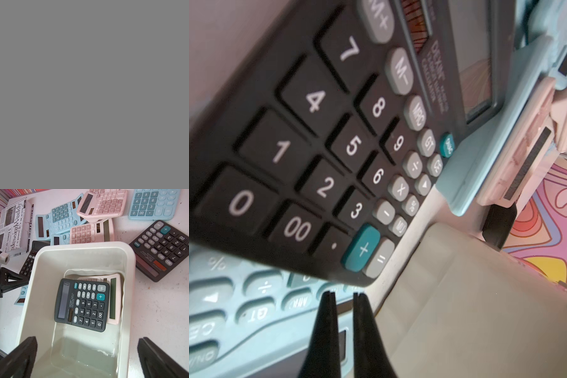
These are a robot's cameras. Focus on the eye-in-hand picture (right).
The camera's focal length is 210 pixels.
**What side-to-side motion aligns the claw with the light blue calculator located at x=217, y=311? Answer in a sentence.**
The TCP must translate sideways to align with the light blue calculator located at x=217, y=311, by 0.057 meters left.

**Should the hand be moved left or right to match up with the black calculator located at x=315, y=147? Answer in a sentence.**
Relative to my fingers, the black calculator located at x=315, y=147 is on my left.

